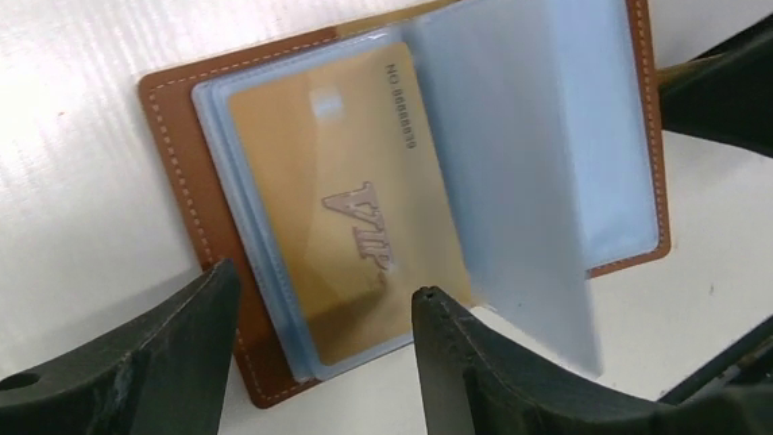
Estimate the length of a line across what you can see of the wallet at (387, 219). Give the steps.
Actual size ~ 14.2 cm
Endpoints: (233, 260), (661, 148)
Apparent size = sqrt((661 - 233)**2 + (260 - 148)**2) = 442 px
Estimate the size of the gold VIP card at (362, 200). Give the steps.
Actual size ~ 8.6 cm
Endpoints: (314, 67), (409, 330)
Apparent size = sqrt((409 - 314)**2 + (330 - 67)**2) = 280 px
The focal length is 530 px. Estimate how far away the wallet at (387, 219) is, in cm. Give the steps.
Distance = focal length * actual size / apparent size = 530 * 14.2 / 442 = 17.0 cm
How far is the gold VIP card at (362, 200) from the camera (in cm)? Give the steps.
Distance = focal length * actual size / apparent size = 530 * 8.6 / 280 = 16.3 cm
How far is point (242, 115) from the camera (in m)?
0.142
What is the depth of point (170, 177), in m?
0.144
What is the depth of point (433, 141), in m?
0.165
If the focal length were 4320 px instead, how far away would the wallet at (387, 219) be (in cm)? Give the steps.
Distance = focal length * actual size / apparent size = 4320 * 14.2 / 442 = 138.8 cm
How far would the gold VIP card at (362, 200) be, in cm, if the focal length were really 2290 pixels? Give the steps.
Distance = focal length * actual size / apparent size = 2290 * 8.6 / 280 = 70.3 cm
